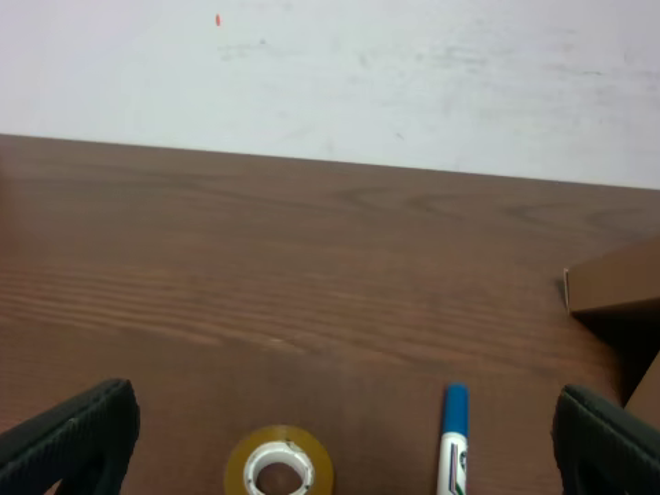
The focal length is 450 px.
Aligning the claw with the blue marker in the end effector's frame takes 6.7 centimetres to the right and 13.5 centimetres down.
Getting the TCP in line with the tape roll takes 3.4 centimetres to the left and 12.8 centimetres down.
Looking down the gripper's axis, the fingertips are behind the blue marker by 11.8 centimetres.
